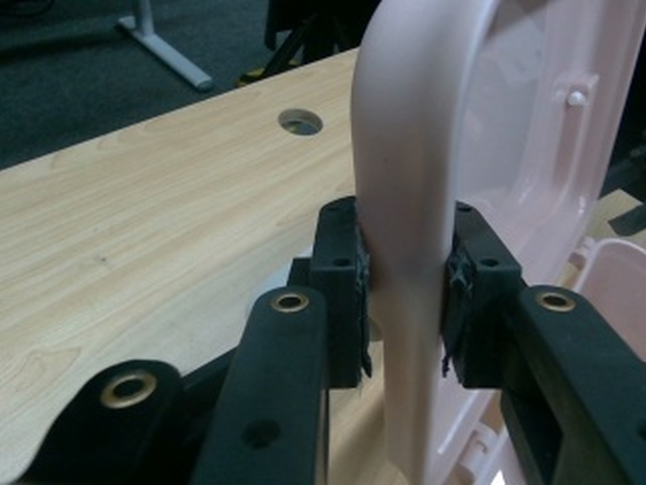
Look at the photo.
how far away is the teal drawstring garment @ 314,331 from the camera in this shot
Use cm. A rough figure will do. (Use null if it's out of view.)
null
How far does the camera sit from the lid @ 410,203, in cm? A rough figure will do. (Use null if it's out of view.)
8 cm
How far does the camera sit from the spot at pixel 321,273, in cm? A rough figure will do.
8 cm
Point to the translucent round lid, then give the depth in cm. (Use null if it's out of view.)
null
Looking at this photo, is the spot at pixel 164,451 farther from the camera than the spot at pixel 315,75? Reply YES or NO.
NO
